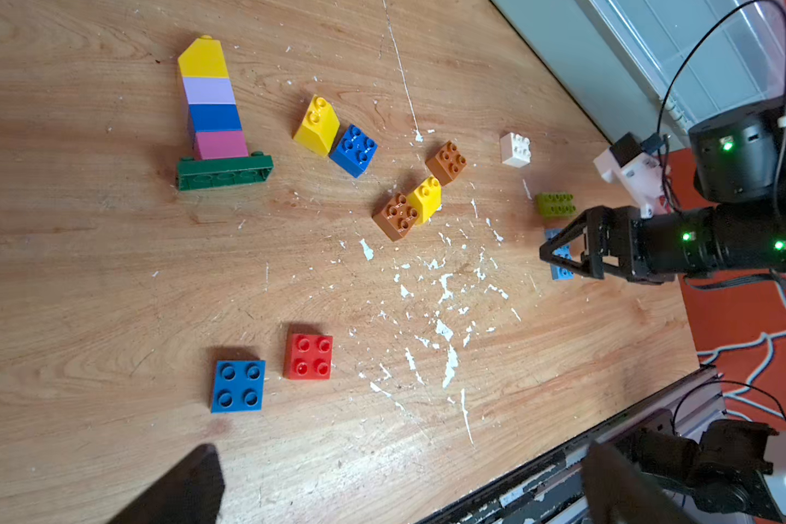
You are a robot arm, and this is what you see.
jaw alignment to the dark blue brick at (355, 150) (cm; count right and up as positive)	[-4, 2]
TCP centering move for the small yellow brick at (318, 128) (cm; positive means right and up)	[-7, 4]
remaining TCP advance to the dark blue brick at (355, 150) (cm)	28
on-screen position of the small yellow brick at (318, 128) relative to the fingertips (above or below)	above
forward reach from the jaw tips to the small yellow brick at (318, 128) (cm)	26
